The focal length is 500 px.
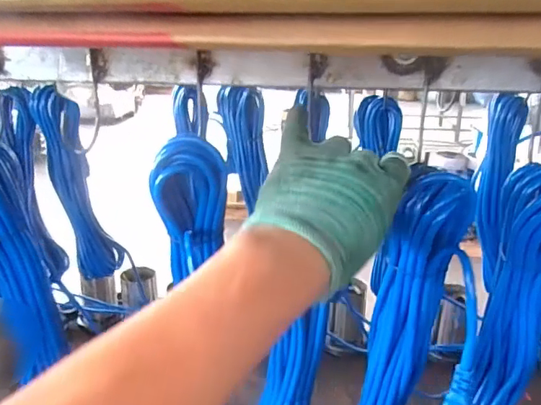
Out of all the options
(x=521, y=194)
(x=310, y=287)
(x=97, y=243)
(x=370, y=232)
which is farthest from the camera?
(x=97, y=243)

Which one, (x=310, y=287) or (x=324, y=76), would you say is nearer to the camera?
(x=310, y=287)

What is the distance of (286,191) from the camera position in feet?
1.103

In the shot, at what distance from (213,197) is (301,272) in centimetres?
15.8

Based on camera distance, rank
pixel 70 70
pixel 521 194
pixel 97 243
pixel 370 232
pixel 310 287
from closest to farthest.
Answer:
pixel 310 287
pixel 370 232
pixel 521 194
pixel 70 70
pixel 97 243

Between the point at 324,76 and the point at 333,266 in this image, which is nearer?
the point at 333,266

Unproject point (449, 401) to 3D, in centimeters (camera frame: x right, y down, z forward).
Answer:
(13.8, 15.4, 38.4)

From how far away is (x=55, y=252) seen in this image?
0.888 m

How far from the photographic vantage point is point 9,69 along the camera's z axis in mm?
474

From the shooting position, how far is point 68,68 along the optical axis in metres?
0.464

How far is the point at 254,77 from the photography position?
1.447ft

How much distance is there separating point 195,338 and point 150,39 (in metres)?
0.141

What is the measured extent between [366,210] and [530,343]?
0.832 feet

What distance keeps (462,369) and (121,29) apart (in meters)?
0.337

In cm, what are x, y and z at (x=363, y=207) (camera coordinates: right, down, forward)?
(6.1, 0.4, 32.3)

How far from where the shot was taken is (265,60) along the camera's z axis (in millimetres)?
434

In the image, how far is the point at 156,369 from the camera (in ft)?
0.747

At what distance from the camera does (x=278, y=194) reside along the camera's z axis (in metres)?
0.335

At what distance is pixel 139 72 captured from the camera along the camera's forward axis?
45.6cm

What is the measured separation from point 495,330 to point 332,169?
0.253m

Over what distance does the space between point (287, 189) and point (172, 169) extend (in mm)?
119

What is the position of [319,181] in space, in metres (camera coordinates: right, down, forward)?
(0.033, -0.014, 0.334)

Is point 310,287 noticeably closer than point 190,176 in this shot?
Yes
